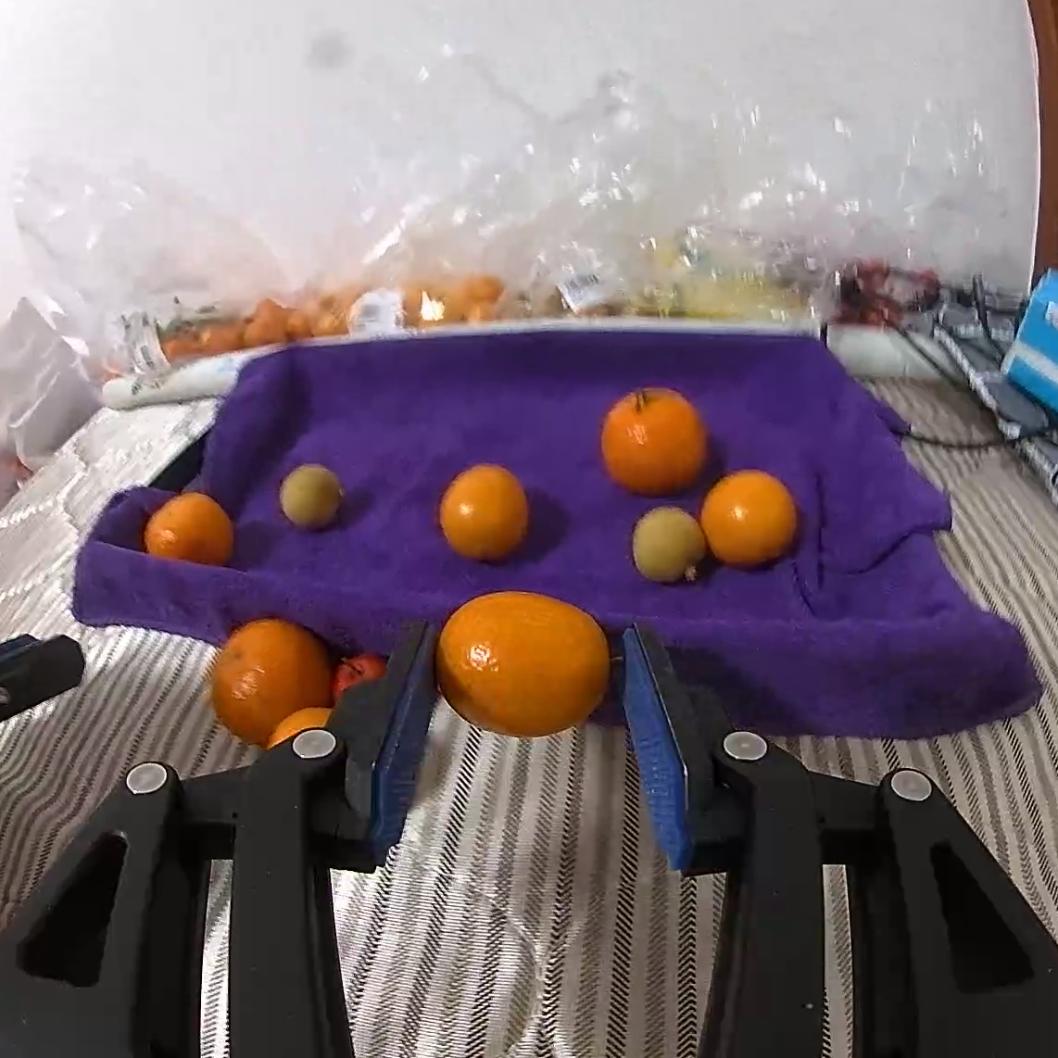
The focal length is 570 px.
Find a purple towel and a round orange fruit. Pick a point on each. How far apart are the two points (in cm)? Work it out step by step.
Purple towel: pixel (855, 636), depth ~ 12.7 cm
Round orange fruit: pixel (521, 661), depth ~ 10.7 cm
Gap in the image plane ~ 8.6 cm
Depth gap = 12.7 - 10.7 = 2.0 cm
Distance = sqrt(gap in the image plane**2 + depth gap**2) = sqrt(8.6**2 + 2.0**2) = 8.8 cm
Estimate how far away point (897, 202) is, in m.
0.34
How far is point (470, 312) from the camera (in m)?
0.39
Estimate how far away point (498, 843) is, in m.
0.13
